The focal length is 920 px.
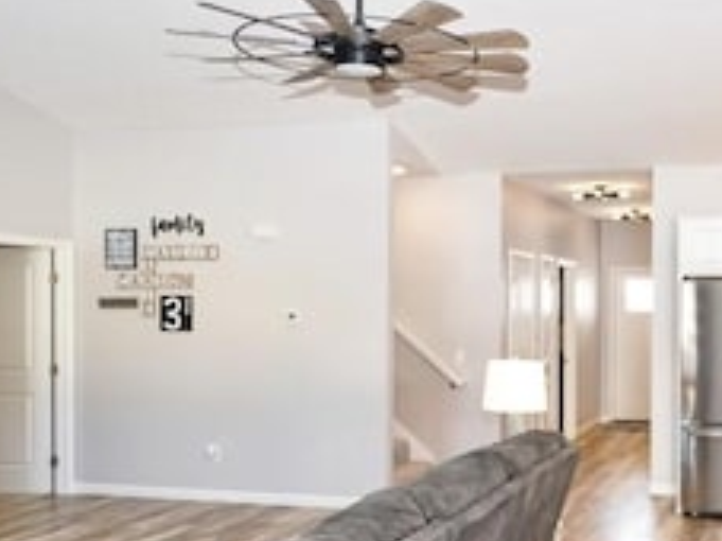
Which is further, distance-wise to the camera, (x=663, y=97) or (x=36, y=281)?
(x=36, y=281)

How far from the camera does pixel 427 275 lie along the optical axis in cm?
851

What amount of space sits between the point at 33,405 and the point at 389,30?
18.8ft

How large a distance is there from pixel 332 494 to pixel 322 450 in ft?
1.18

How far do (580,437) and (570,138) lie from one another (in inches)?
177

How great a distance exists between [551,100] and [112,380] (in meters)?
4.28

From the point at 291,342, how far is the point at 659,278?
9.98ft

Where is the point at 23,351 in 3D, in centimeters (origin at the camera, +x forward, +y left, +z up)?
(835, 264, -71)

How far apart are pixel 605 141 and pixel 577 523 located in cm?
293

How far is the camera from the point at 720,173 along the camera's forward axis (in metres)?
7.22

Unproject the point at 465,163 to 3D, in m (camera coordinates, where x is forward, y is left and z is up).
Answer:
(7.96, -0.95, 0.90)

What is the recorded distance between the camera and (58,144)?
824 cm

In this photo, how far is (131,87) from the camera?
7.30 m

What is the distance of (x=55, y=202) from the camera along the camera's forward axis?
26.9 ft

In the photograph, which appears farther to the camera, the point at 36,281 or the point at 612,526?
the point at 36,281

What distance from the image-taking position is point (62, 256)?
27.1ft

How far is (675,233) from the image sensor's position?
23.8ft

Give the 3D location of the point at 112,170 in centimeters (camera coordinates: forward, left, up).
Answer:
(826, 190, 78)

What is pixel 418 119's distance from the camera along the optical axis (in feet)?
23.7

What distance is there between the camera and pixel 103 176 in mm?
8279
